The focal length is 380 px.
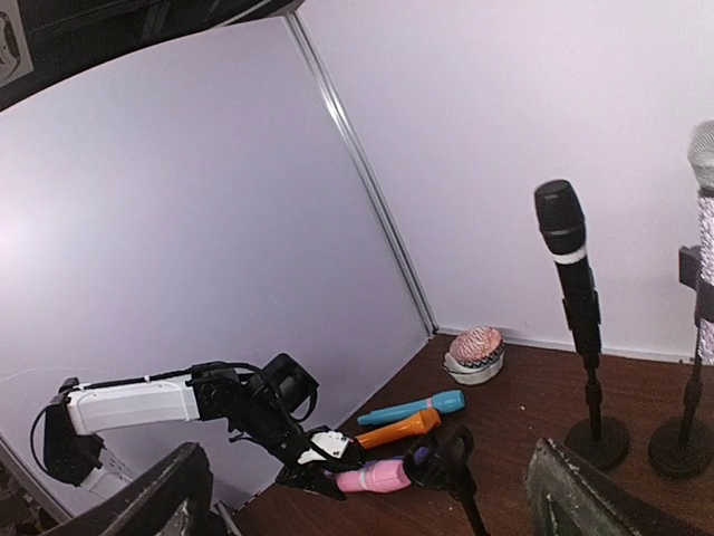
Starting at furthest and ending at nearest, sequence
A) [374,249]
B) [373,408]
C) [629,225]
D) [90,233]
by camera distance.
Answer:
[374,249] → [373,408] → [90,233] → [629,225]

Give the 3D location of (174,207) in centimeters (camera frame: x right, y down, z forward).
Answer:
(-36.7, -11.3, 67.4)

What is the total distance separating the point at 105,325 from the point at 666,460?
957mm

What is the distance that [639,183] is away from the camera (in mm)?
486

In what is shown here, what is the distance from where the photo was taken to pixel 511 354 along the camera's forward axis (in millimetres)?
795

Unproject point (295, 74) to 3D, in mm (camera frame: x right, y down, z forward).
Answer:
(-162, -461, 828)

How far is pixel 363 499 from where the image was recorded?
1.938 ft

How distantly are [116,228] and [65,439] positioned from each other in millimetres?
403

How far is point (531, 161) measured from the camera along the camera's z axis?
2.038 feet

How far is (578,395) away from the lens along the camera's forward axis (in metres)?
0.592

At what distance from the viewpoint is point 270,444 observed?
0.474 meters

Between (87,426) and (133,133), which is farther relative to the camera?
(133,133)

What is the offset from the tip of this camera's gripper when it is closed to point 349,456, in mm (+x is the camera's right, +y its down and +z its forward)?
(-18, 195, 360)

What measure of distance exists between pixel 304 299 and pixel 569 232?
63.6 cm

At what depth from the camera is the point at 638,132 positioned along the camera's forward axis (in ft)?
1.472

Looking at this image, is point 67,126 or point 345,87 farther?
point 345,87

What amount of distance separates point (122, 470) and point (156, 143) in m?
0.587

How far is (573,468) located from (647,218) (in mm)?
617

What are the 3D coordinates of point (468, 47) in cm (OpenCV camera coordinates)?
(19.1, -39.1, 58.7)

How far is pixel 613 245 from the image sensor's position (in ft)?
1.874

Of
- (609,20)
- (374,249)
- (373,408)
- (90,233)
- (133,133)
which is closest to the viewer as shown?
(609,20)

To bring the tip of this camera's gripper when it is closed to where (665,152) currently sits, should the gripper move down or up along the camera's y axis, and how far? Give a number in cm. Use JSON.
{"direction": "up", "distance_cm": 22.6}

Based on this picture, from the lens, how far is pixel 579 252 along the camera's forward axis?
306 millimetres

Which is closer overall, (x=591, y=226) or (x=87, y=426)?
(x=87, y=426)

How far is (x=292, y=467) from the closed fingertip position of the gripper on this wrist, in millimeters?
465

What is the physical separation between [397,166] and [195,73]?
0.510m

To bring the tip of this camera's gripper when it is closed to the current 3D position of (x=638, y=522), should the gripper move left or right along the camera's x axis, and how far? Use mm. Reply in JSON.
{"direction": "right", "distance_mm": 50}
